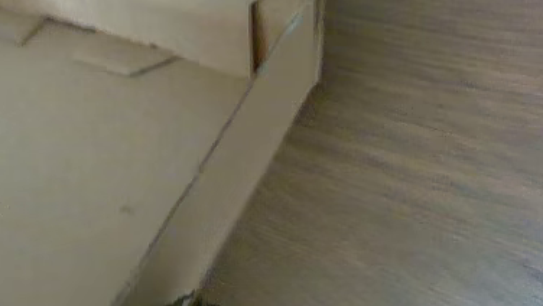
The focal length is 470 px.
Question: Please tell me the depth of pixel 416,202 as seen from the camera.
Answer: 0.154 meters

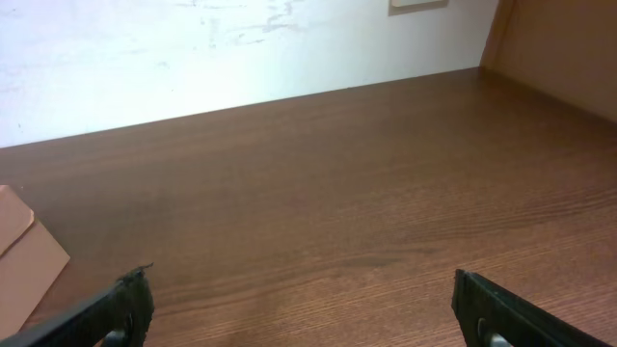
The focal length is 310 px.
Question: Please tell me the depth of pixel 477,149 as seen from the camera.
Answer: 0.430 meters

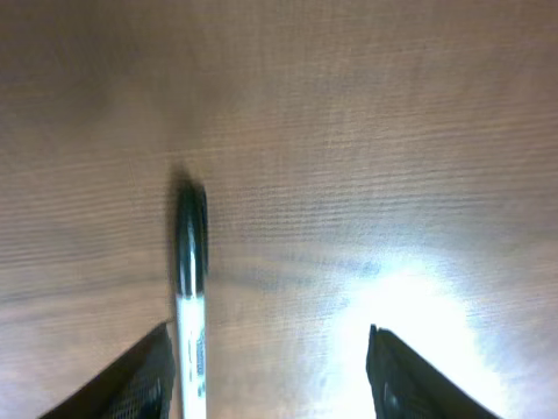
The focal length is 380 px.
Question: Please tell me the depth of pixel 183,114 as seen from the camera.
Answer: 0.166 meters

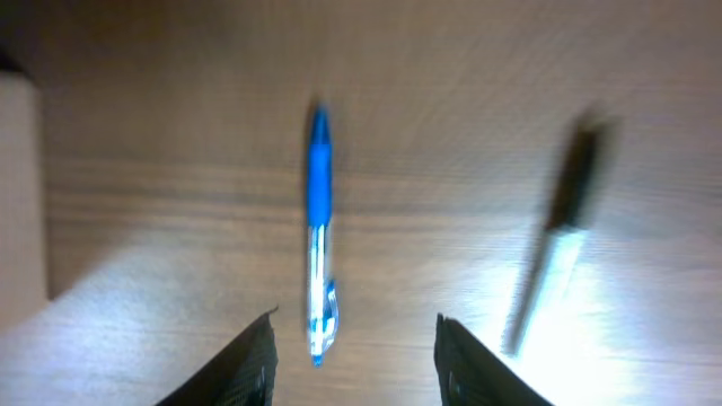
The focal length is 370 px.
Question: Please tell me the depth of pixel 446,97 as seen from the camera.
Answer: 0.167 meters

